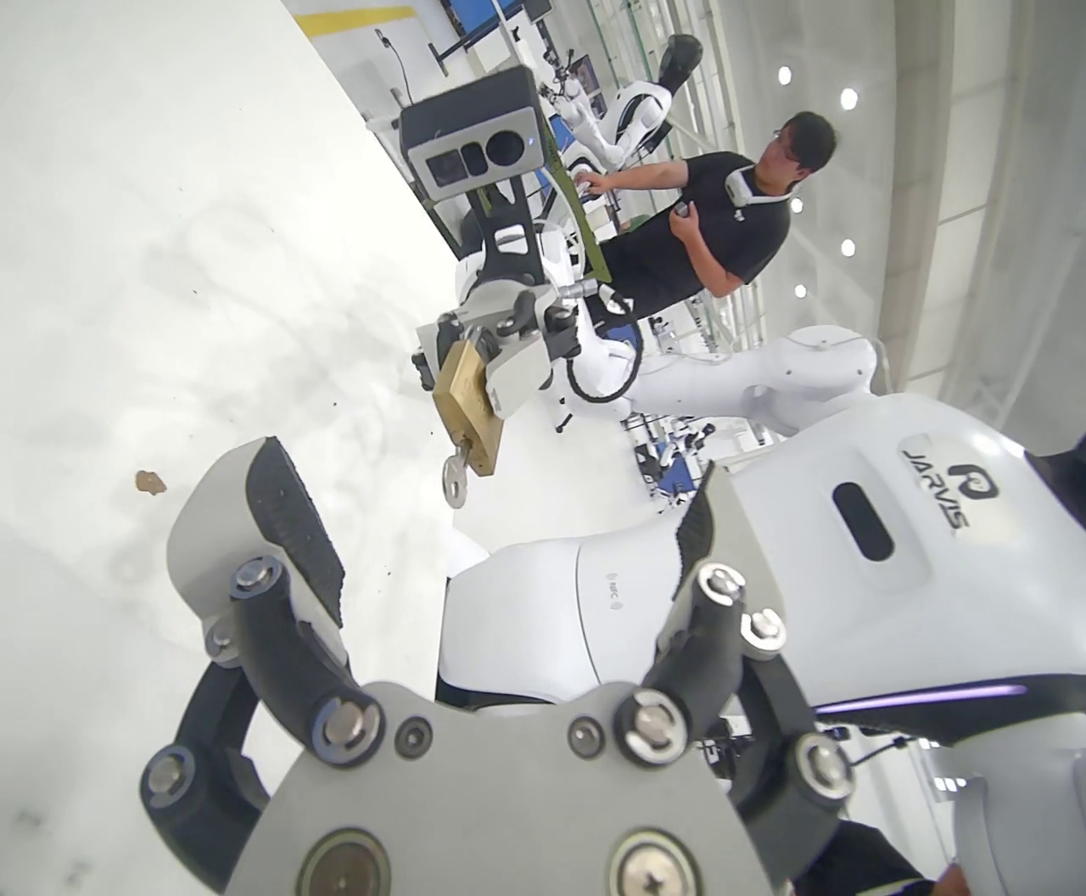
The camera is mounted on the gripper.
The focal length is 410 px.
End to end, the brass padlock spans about 5.0cm.
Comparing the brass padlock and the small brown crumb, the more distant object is the small brown crumb.
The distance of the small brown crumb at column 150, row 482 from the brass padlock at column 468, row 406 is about 17.4cm.
